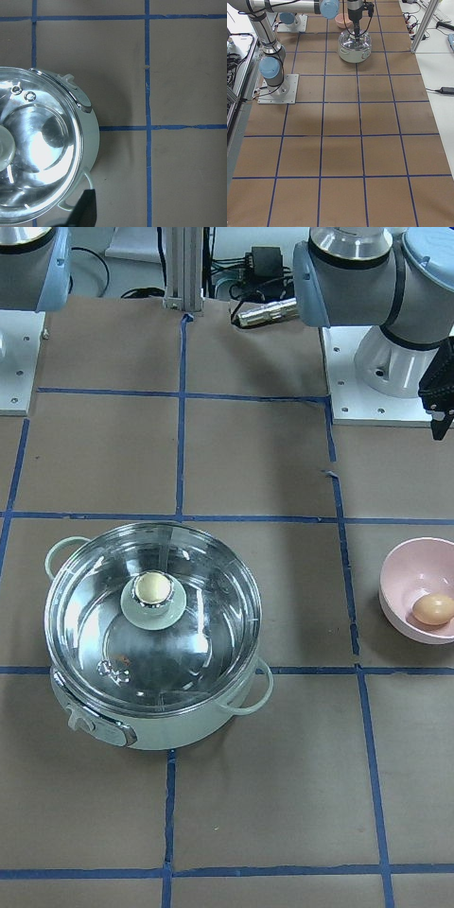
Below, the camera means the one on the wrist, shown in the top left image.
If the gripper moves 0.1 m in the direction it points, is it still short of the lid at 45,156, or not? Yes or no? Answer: Yes
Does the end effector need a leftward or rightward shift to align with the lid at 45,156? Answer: Left.
